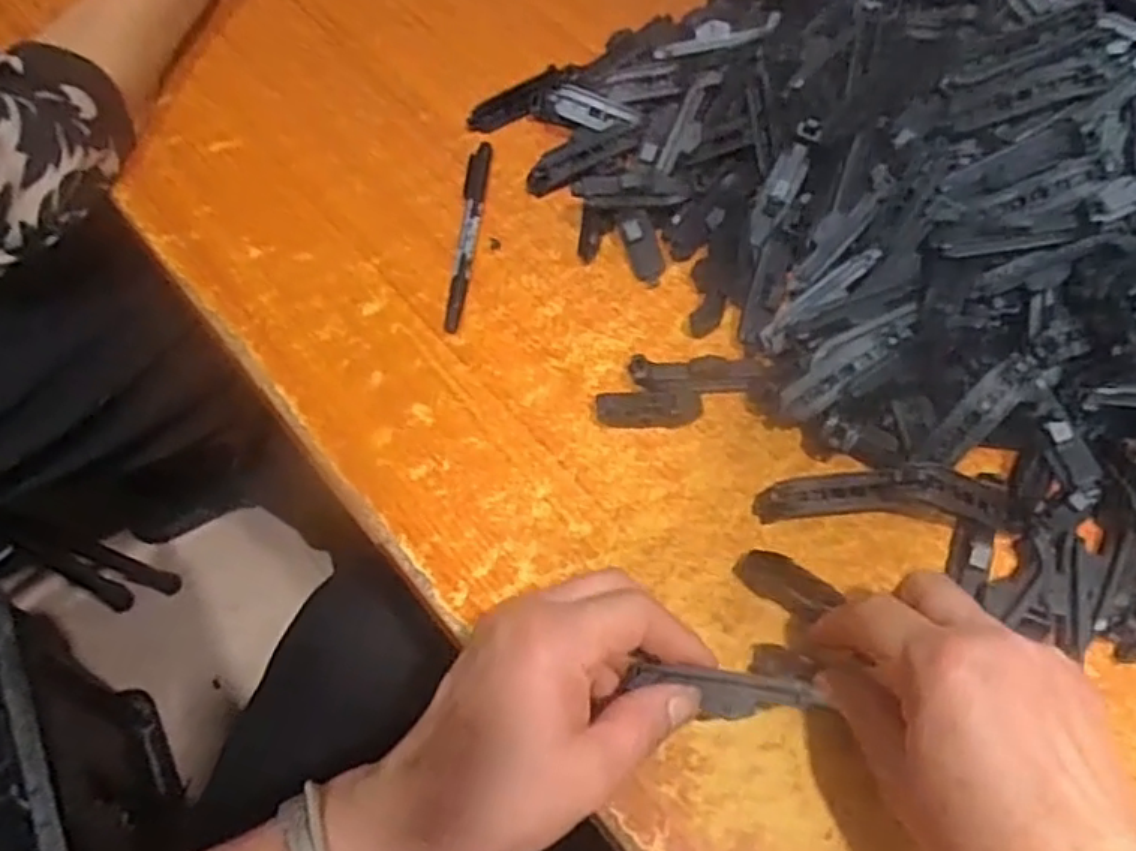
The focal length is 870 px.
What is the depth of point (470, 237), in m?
0.49
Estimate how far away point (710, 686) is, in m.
0.33
